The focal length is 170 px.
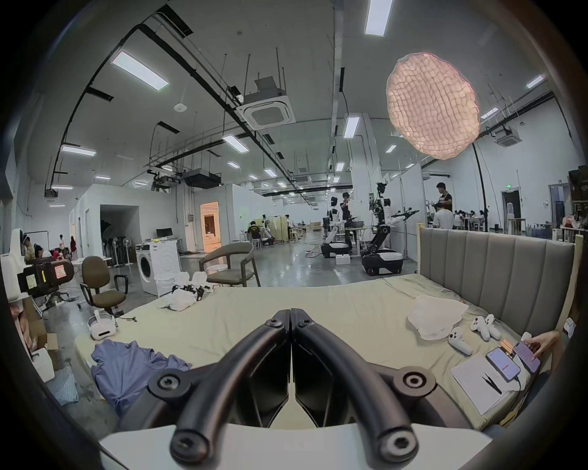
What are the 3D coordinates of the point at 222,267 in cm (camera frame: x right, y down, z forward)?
(-94.9, 42.3, 214.3)

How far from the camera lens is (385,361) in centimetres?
40.9

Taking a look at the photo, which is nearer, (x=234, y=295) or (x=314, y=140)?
(x=234, y=295)

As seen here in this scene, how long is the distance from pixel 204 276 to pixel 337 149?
7567 mm

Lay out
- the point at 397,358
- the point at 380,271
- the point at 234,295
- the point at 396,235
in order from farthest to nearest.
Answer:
the point at 396,235, the point at 380,271, the point at 234,295, the point at 397,358

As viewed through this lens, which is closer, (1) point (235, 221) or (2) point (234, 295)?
(2) point (234, 295)

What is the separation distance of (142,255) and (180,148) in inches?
260.51

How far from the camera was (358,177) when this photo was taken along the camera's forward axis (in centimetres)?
591.3

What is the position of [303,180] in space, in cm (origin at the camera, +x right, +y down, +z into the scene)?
(48.5, -279.0, 847.4)

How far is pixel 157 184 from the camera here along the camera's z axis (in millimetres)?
6045

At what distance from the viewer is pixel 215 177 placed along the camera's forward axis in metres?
7.003

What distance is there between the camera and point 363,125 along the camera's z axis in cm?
558.2

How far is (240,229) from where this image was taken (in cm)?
738.7

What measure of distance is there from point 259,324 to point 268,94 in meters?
3.624

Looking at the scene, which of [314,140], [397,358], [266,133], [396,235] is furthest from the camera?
[314,140]

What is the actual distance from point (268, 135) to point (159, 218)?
6043 mm

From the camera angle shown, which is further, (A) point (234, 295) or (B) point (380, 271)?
(B) point (380, 271)

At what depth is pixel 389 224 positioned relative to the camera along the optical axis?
250.9 cm

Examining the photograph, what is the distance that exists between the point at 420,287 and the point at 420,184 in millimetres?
2200

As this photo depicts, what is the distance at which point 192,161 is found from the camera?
21.448ft

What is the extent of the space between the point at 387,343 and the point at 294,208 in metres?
7.863

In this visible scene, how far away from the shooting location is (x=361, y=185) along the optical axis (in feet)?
19.246

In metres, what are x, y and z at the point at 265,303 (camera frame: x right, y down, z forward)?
(-0.174, 0.405, 0.978)
